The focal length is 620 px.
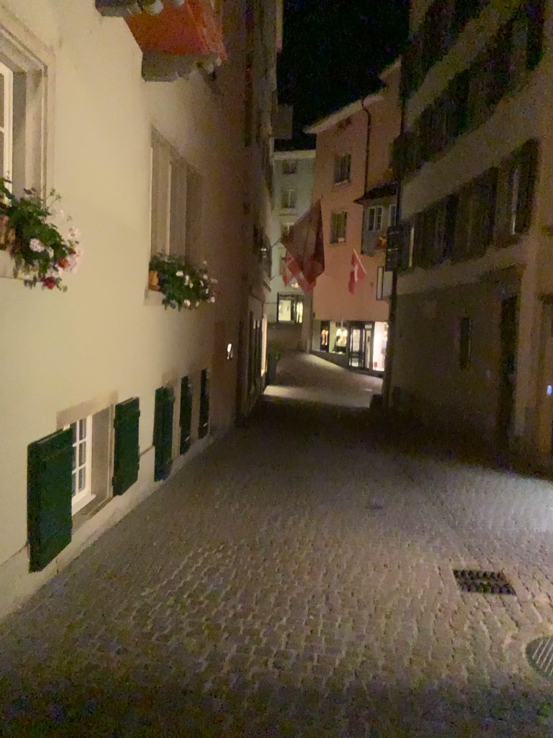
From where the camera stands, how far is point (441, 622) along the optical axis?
3.85m

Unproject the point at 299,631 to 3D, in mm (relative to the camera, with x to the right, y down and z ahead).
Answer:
(141, 1573, 3592)

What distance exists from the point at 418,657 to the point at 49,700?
1.90m

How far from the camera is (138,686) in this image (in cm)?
293

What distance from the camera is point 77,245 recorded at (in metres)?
4.49

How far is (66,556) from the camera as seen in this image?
4.45 meters

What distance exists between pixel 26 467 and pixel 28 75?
7.90 ft

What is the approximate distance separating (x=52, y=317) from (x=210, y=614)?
7.00ft

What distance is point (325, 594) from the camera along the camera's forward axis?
4172 mm

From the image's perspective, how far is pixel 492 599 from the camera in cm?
427

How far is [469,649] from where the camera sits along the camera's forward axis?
11.6 feet

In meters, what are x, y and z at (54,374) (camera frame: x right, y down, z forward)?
(-1.48, 0.09, 4.14)

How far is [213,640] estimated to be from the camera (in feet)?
11.2

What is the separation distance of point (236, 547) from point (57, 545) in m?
1.41

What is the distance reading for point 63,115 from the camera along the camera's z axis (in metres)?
4.02

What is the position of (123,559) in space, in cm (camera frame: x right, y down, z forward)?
(-112, 147, 456)
